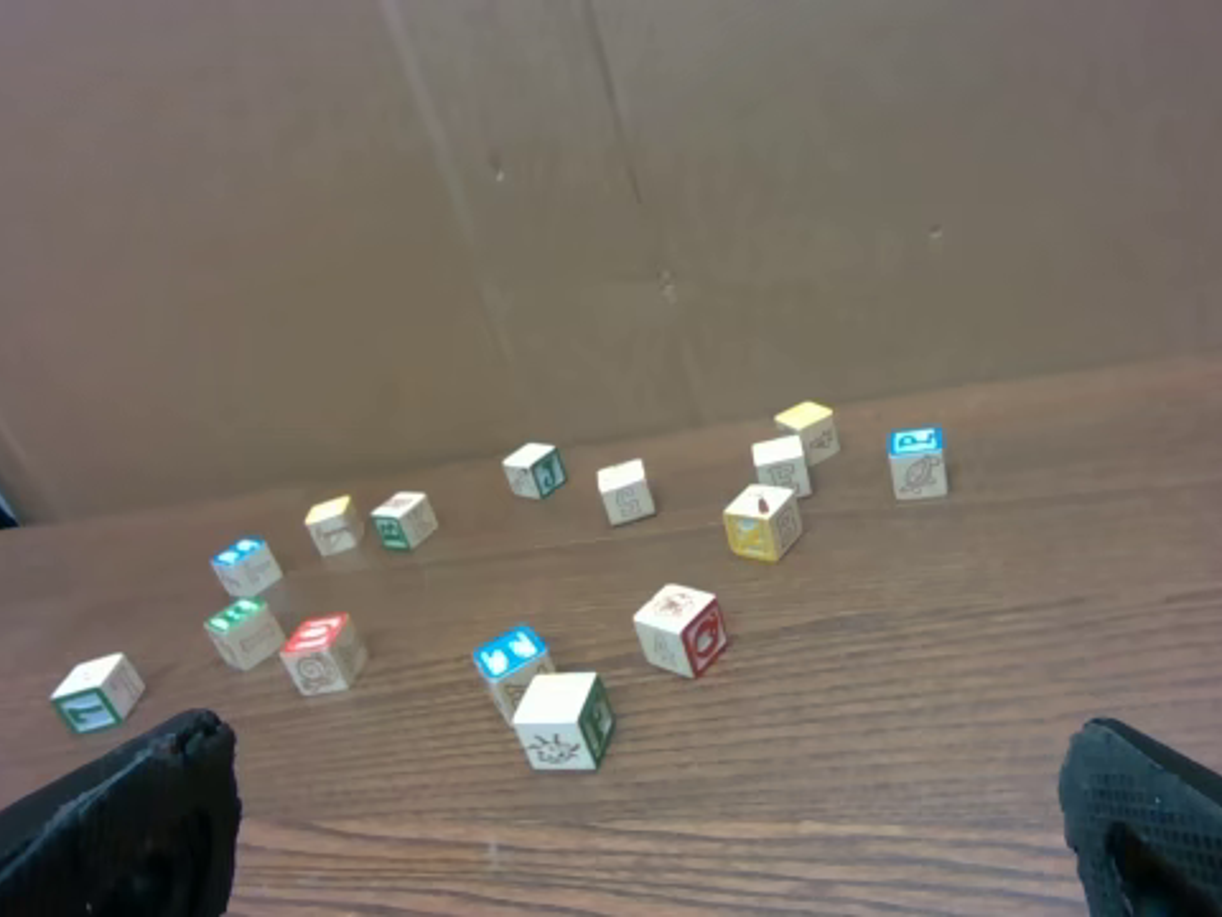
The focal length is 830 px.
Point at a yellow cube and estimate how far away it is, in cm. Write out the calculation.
Position in the image: (759, 518)
Edges: (726, 523), (800, 523)
Apparent size = 800 - 726 = 74 px
Actual size: about 4.1 cm
Distance = focal length * actual size / apparent size = 830 * 4.1 / 74 = 46.0 cm
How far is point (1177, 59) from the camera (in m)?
0.481
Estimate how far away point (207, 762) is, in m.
0.087
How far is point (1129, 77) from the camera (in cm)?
49.1
